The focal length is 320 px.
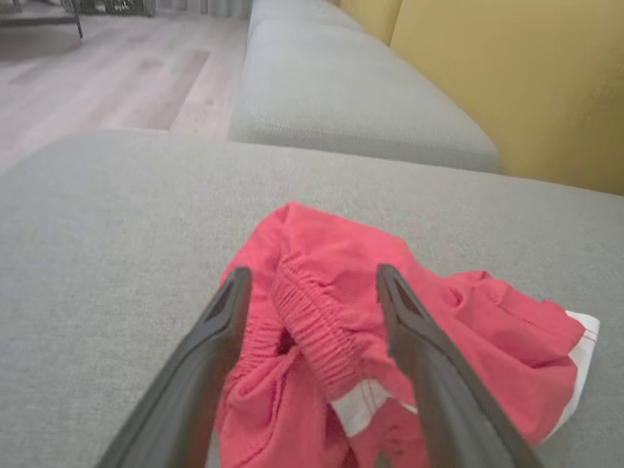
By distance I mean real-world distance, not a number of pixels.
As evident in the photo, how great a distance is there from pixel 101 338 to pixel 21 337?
0.157 feet

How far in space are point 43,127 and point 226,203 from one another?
47.29 inches

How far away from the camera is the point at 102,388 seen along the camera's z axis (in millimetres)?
173

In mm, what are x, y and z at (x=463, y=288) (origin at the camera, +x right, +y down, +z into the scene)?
(90, 32, 188)

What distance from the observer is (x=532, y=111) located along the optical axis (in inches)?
26.43

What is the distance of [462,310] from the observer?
7.16 inches

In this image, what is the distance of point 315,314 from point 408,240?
0.666 feet

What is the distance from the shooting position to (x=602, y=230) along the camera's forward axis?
1.275 feet

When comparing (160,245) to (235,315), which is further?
(160,245)

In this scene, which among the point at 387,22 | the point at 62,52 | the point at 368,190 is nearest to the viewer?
the point at 368,190

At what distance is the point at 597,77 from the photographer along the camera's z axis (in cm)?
55.3

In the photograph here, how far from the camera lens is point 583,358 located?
0.706ft

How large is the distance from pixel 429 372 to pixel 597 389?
0.25 m

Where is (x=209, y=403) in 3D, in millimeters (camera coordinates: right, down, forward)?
(-22, 36, 67)

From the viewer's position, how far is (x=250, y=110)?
24.32 inches

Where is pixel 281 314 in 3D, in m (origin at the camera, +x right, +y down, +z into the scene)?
(-0.013, 0.033, 0.131)

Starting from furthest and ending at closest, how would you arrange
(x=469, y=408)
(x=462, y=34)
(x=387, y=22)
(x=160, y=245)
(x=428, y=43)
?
1. (x=387, y=22)
2. (x=428, y=43)
3. (x=462, y=34)
4. (x=160, y=245)
5. (x=469, y=408)

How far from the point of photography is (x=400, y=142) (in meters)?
0.62

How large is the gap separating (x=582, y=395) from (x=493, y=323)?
0.10 metres

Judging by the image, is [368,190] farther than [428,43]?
No

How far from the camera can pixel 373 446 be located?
0.404 ft

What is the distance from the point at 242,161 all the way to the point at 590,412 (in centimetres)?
38.7
